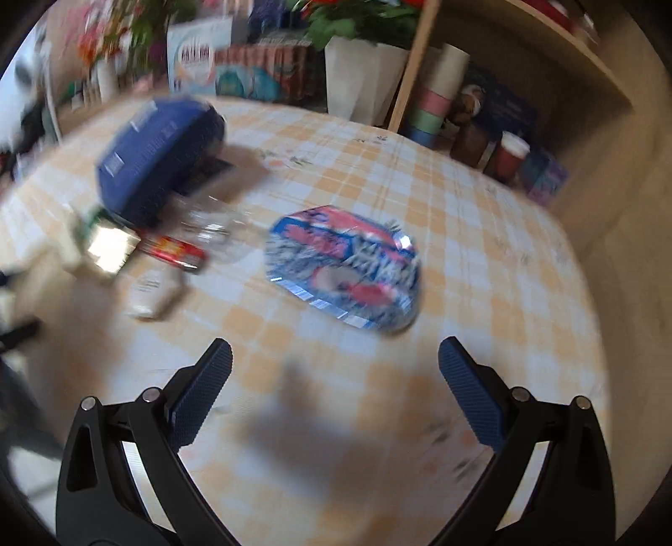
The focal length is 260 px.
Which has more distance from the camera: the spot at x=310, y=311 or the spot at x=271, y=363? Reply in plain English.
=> Measured from the camera, the farther of the spot at x=271, y=363 and the spot at x=310, y=311 is the spot at x=310, y=311.
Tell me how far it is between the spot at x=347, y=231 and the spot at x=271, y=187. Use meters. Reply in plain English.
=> From the spot at x=347, y=231 to the spot at x=271, y=187 it is 0.115 m.
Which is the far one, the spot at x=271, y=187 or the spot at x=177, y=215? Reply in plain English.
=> Ranking the spot at x=271, y=187 and the spot at x=177, y=215 by depth, the farther comes out as the spot at x=271, y=187.
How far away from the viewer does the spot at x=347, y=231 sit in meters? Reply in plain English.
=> The camera depth at the spot at x=347, y=231 is 0.202 m.
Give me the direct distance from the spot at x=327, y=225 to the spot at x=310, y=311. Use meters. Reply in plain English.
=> The estimated distance from the spot at x=310, y=311 to the spot at x=327, y=225 is 0.068 m.
